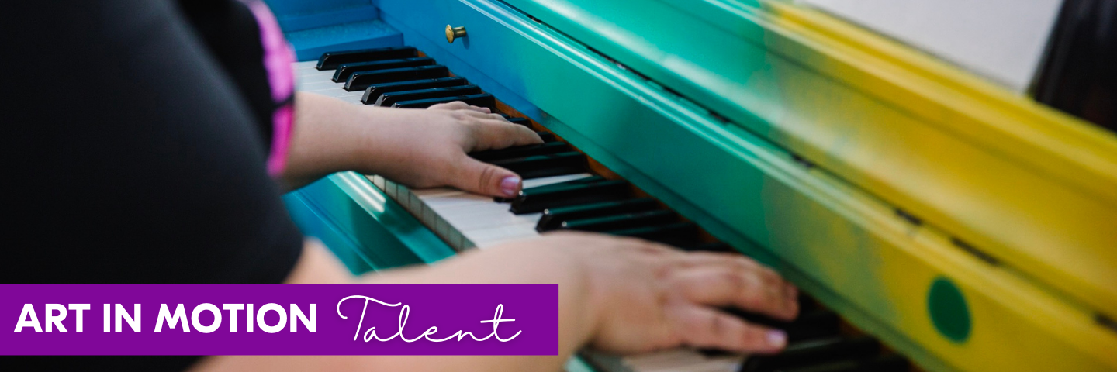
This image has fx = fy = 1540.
Q1. What's the z-distance of the black piano key at x=568, y=194 from the camera?
1: 2.154 m 2: 1.033 m 3: 0.495 m
A1. 2: 1.033 m

Q2. What's the z-distance of the white piano key at x=502, y=235 from the camera?
1: 0.980 m 2: 1.607 m
A2. 1: 0.980 m

Q3. What's the z-distance of the spot at pixel x=755, y=72 from the camera?
1: 0.547 m 2: 0.315 m 3: 0.182 m 4: 0.949 m
A3. 4: 0.949 m

Q4. What's the z-distance of the spot at pixel x=984, y=311 from the camera?
1: 1.749 m 2: 0.813 m
A4. 2: 0.813 m

Q5. What's the z-distance of the spot at pixel x=920, y=236 from the camera?
1: 1.647 m 2: 0.844 m 3: 3.212 m
A5. 2: 0.844 m

Q6. What's the z-distance of the spot at pixel x=539, y=197 from the camera?
1: 0.471 m 2: 1.025 m
A6. 2: 1.025 m

